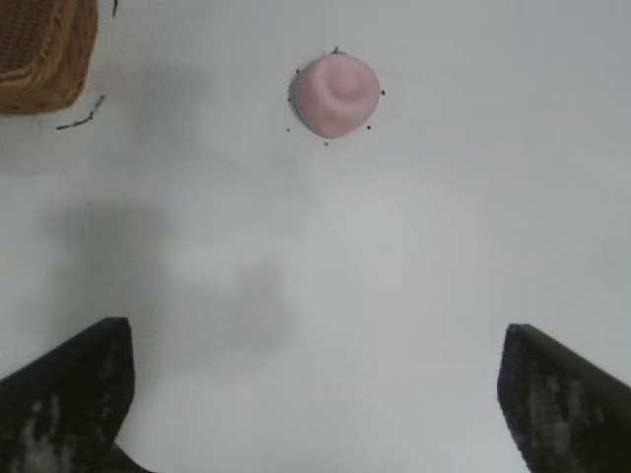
The distance between the lens and the peach seen at (335, 94) is 315 mm.
The distance of the surface at (499, 321) from the peach seen at (335, 94) is about 177 mm.
The z-distance from the camera to the surface at (380, 142) is 342 mm.
In camera coordinates, the surface at (62, 119) has a depth of 358 mm.
The estimated depth of the surface at (396, 399) from the camera is 321 mm.
Along the camera's viewing axis, the surface at (270, 56) is 355 mm out.
The straight-line distance between the surface at (11, 301) and the surface at (62, 119) is 129 mm.
The estimated depth of the surface at (11, 301) from the camera is 344 mm.
